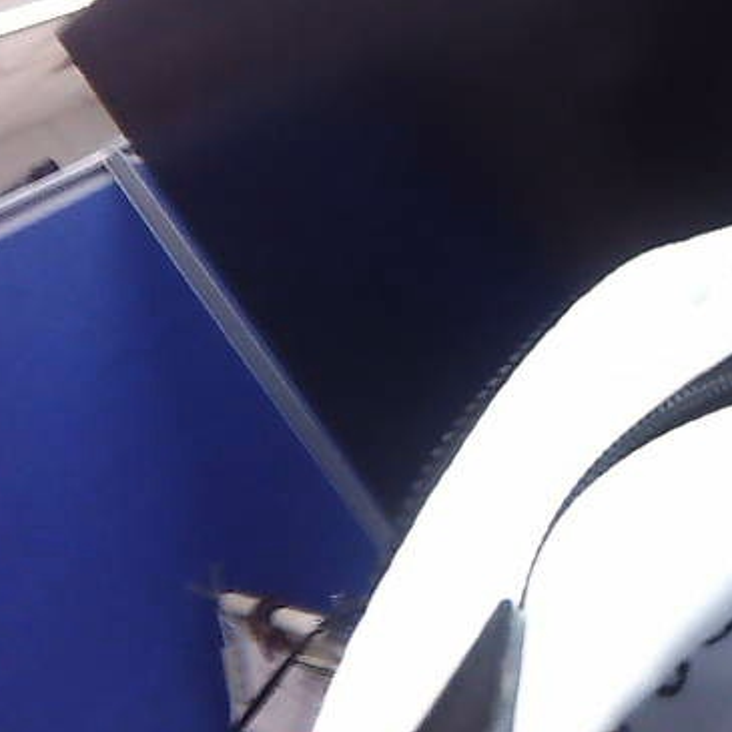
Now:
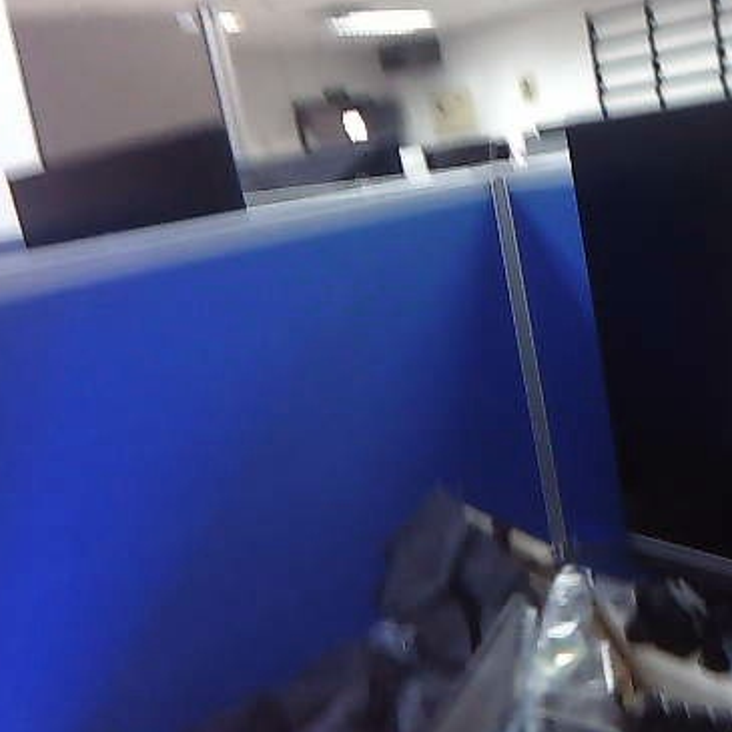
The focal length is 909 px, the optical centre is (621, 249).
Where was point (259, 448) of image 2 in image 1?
out of view
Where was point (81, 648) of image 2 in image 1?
out of view
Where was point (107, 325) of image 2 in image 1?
out of view
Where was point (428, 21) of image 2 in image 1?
hidden
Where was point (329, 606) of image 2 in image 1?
out of view
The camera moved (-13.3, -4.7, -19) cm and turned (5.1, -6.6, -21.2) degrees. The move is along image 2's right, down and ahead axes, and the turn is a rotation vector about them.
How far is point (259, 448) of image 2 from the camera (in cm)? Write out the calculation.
Match in image 1: out of view, so can't triangulate
Depth ≈ 70.0 cm
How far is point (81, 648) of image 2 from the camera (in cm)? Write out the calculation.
Match in image 1: out of view, so can't triangulate
Depth ≈ 59.7 cm
